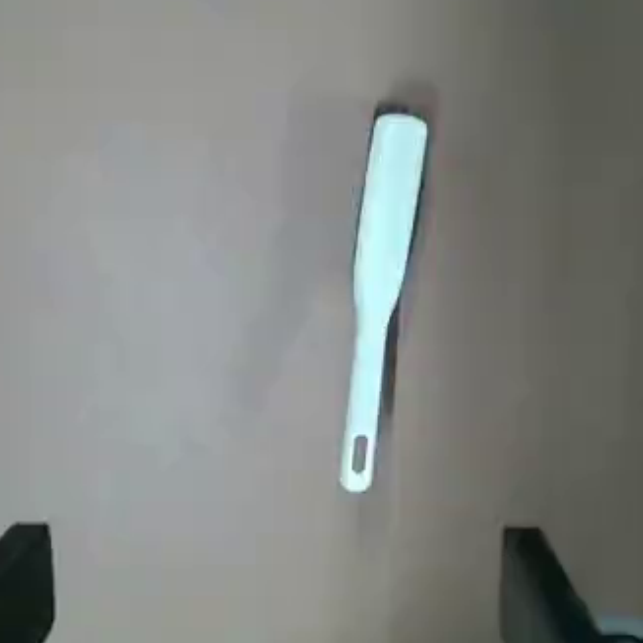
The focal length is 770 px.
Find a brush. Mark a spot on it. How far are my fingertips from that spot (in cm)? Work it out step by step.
Where the fingertips would meet: at (281, 539), depth: about 15.6 cm
Brush: at (400, 134), depth: about 53.9 cm
Ahead = object depth - fingertip depth = 53.9 - 15.6 = 38.3 cm
Right of the fingertips: about 6.3 cm
Down from the fingertips: about -16.2 cm
Straight-line distance = sqrt(ahead^2 + right^2 + down^2) = sqrt(38.3^2 + 6.3^2 + (-16.2)^2) = 42.1 cm
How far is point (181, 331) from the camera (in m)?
0.621
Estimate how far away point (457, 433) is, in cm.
64.0
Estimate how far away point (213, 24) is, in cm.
57.1
